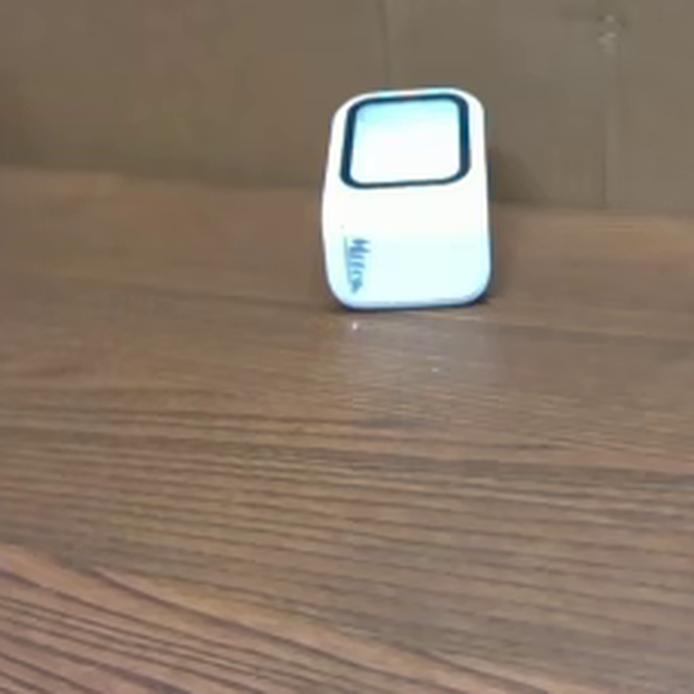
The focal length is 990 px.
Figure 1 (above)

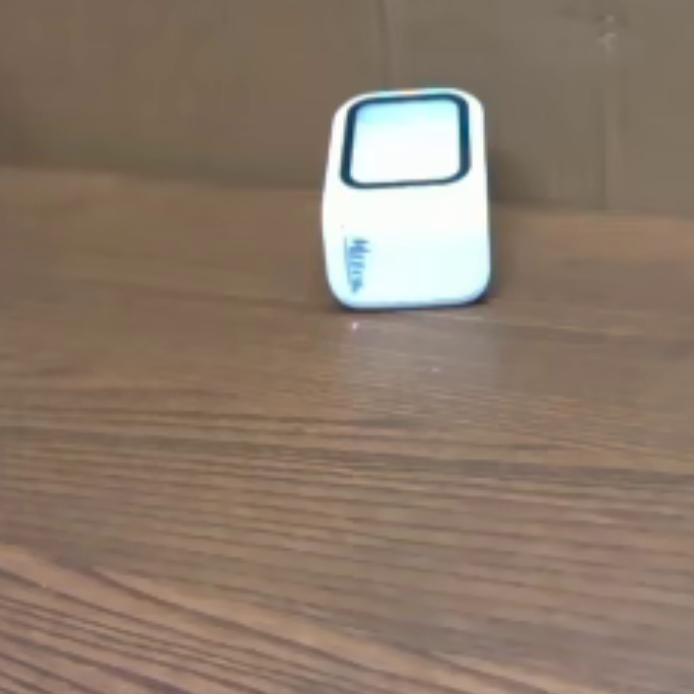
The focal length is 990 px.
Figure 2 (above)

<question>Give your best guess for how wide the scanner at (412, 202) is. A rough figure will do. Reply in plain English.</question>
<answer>Side to side, the width of the scanner at (412, 202) is about 9 centimeters.</answer>
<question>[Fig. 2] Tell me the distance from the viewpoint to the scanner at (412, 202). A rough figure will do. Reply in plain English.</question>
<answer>The scanner at (412, 202) appears at a camera distance of 53 centimeters.</answer>
